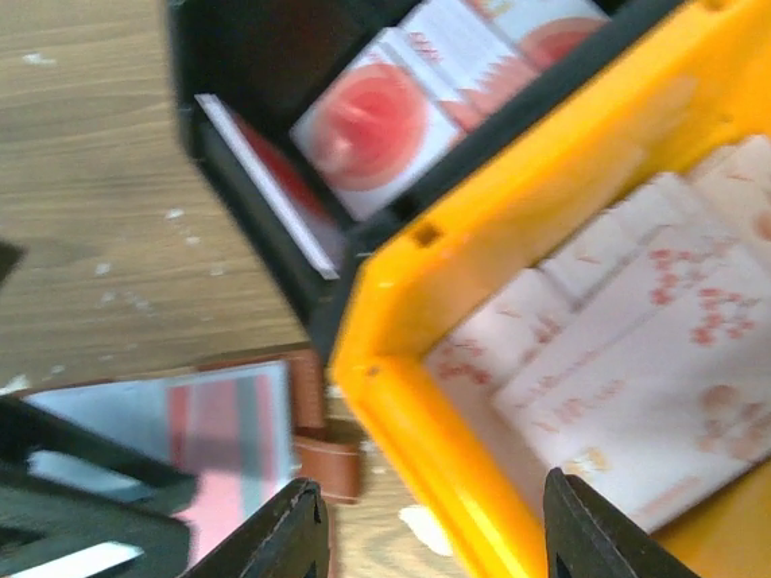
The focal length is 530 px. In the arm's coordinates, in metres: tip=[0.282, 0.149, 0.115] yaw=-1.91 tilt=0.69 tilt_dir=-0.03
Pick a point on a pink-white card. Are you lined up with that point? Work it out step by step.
Pink-white card: at (711, 384)
Where the gripper would land if lowered vertically: (493, 474)
Offset right in the image ≈ 0.068 m
Offset up in the image ≈ 0.026 m
Image right, in the arm's axes = (cos(yaw), sin(yaw)) = (cos(-1.91), sin(-1.91)) = (-0.333, -0.943)
Image up, in the arm's axes = (-sin(yaw), cos(yaw)) = (0.943, -0.333)
Move = offset right × image right + offset up × image up = 0.068 × (-0.333, -0.943) + 0.026 × (0.943, -0.333) = (0.002, -0.073) m
Target = tip + move = (0.282, 0.149) + (0.002, -0.073) = (0.284, 0.076) m
Distance to move = √(0.002² + (-0.073)²) = 0.073 m
Lined up (within 0.02 m)? 0.073 ≥ 0.02, so no
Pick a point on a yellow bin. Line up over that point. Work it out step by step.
Yellow bin: at (729, 70)
Where the gripper would land if lowered vertically: (493, 474)
Offset right in the image ≈ 0.075 m
Offset up in the image ≈ 0.112 m
Image right, in the arm's axes = (cos(yaw), sin(yaw)) = (cos(-1.91), sin(-1.91)) = (-0.333, -0.943)
Image up, in the arm's axes = (-sin(yaw), cos(yaw)) = (0.943, -0.333)
Move = offset right × image right + offset up × image up = 0.075 × (-0.333, -0.943) + 0.112 × (0.943, -0.333) = (0.081, -0.108) m
Target = tip + move = (0.282, 0.149) + (0.081, -0.108) = (0.363, 0.041) m
Distance to move = √(0.081² + (-0.108)²) = 0.135 m
Lined up before moving (within 0.02 m)? 0.135 ≥ 0.02, so no
